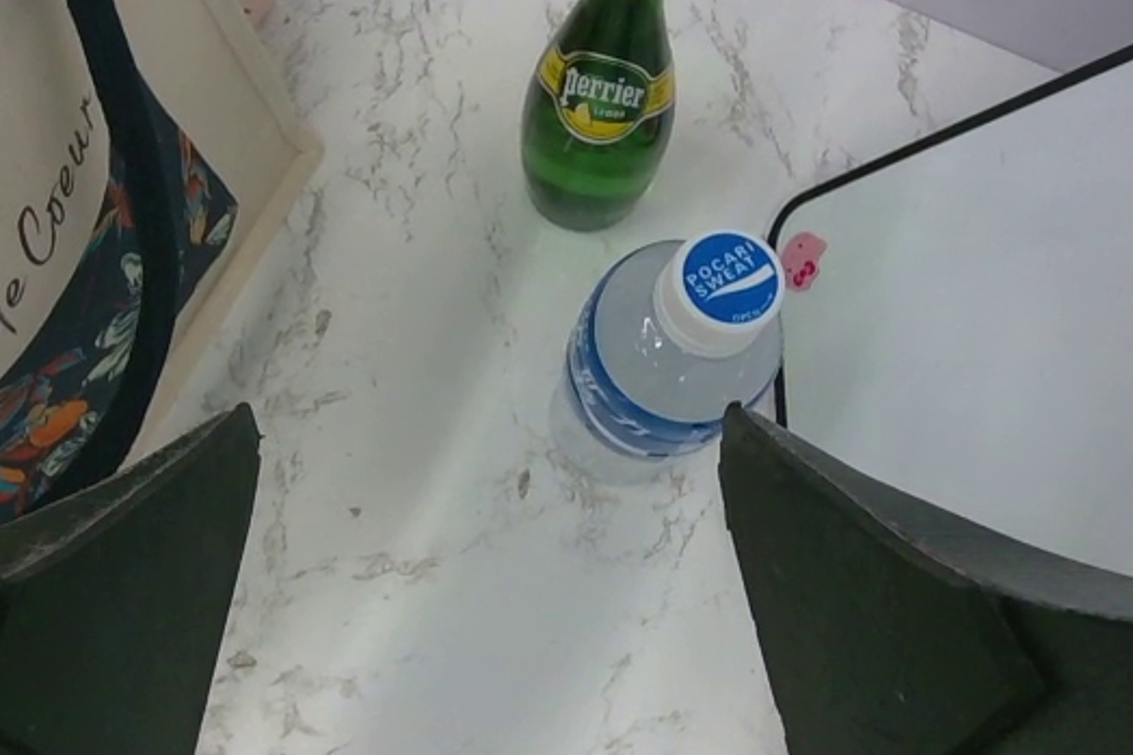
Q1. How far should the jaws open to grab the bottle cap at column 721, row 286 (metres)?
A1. Around 0.034 meters

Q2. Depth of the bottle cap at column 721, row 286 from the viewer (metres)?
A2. Around 0.213 meters

